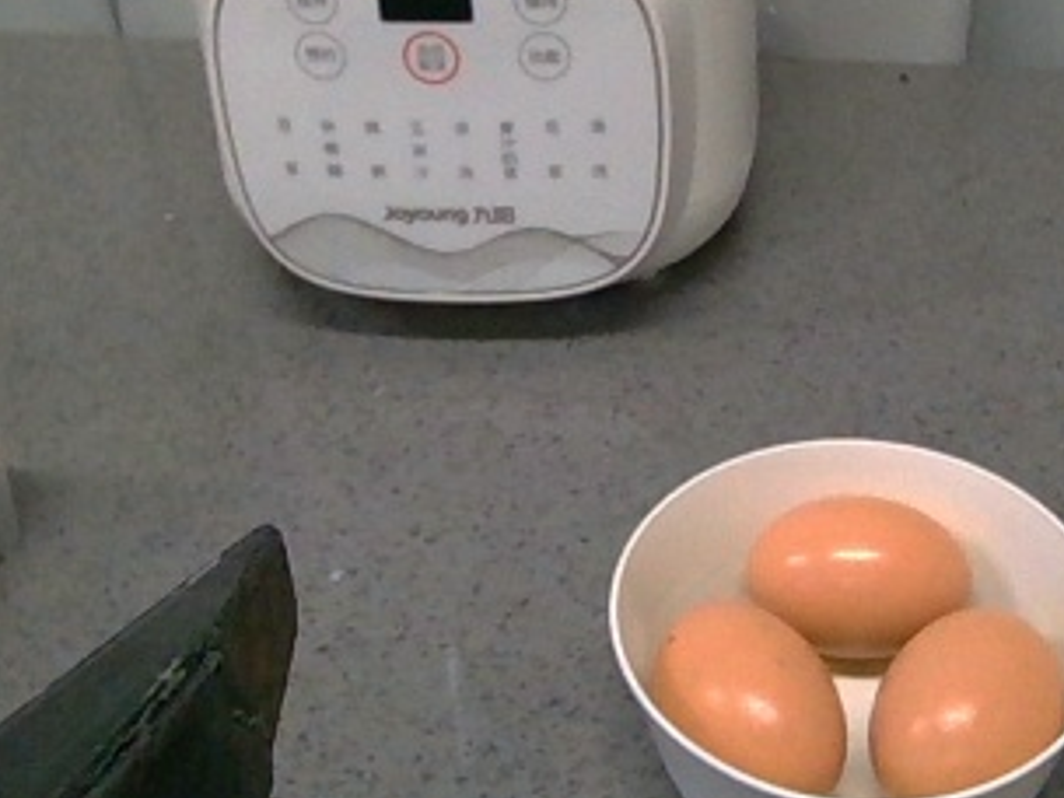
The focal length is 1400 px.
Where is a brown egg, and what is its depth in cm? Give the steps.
Pixel: (740, 680)
Edge pixels: (669, 638), (844, 748)
Size in pixels = √((844 − 669)² + (748 − 638)²) = 207 px
True size ≈ 4.8 cm
Depth = focal length × true size ÷ size in pixels = 1400 × 4.8 ÷ 207 = 32.5 cm
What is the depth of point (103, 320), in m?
0.529
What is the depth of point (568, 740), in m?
0.356
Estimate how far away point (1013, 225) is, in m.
0.589
